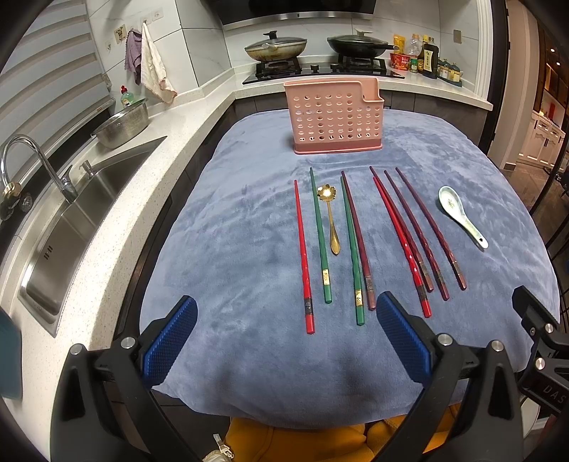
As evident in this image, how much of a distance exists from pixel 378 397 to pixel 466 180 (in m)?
0.395

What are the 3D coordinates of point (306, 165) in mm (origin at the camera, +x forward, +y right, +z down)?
(392, 39, -122)

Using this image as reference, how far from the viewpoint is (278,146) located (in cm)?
45.6

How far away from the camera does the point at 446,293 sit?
197mm

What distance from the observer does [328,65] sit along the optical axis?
0.945m

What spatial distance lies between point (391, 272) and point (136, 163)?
701 mm

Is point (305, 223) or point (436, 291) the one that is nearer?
point (436, 291)

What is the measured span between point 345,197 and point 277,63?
0.976 metres

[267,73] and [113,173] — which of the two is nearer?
[113,173]

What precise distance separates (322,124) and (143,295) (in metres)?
0.431

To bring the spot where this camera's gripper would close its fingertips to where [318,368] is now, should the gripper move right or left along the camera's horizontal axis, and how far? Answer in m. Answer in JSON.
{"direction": "right", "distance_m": 0.033}

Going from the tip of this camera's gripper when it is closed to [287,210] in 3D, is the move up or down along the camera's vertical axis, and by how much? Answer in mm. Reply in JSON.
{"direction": "up", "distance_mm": 64}

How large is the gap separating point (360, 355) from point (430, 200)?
25.6 centimetres

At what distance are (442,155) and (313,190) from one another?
0.306m

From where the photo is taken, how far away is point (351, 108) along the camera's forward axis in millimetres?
341

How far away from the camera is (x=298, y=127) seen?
383 millimetres

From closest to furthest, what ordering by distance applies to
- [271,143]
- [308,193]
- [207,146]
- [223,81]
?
1. [308,193]
2. [271,143]
3. [207,146]
4. [223,81]

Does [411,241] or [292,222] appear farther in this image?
[292,222]

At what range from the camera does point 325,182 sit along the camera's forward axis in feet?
1.145

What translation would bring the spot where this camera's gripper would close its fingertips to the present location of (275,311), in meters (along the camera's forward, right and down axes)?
(0.098, -0.010, 0.054)

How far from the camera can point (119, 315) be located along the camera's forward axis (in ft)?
0.766

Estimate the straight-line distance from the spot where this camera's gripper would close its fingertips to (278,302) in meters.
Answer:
0.114

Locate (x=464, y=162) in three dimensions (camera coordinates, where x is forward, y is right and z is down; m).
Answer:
(0.333, 0.385, -0.146)

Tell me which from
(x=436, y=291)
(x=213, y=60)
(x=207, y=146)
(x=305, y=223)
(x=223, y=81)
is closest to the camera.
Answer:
(x=436, y=291)

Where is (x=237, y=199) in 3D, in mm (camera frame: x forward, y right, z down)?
(353, -78, -52)

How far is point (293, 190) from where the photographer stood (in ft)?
1.139

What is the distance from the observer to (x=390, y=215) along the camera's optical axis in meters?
0.287
